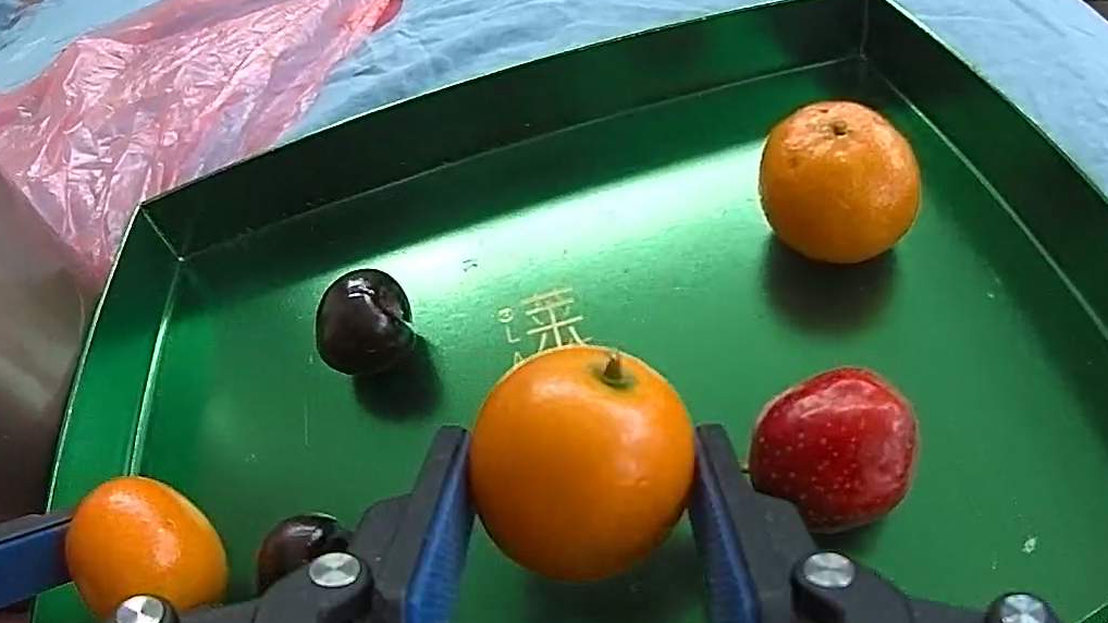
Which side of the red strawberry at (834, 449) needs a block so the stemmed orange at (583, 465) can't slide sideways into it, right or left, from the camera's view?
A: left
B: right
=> A
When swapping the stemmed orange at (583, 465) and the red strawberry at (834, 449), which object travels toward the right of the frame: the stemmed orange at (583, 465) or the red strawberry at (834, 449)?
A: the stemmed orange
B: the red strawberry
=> A
